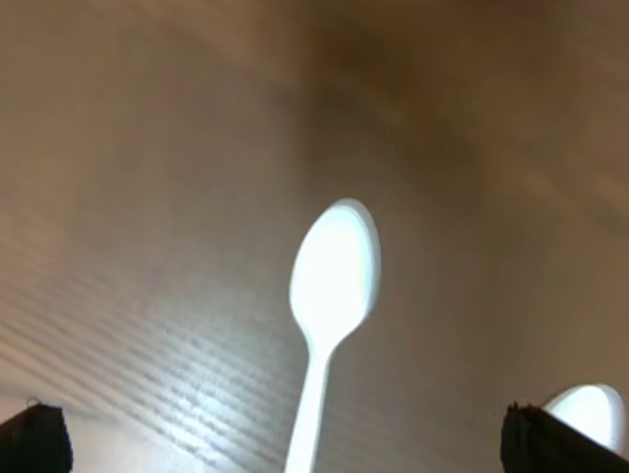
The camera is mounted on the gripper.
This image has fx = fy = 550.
Operator: Suppose a haze effect is added that grows stronger toward the bottom of the picture; which of the white spoon @ (337, 264) or the spoon handle @ (306, 424) looks hazier?
Robot: the spoon handle
Operator: Trimming the picture strip by strip from its bottom, does the white spoon @ (337, 264) survive longer than the spoon handle @ (306, 424)?
Robot: yes
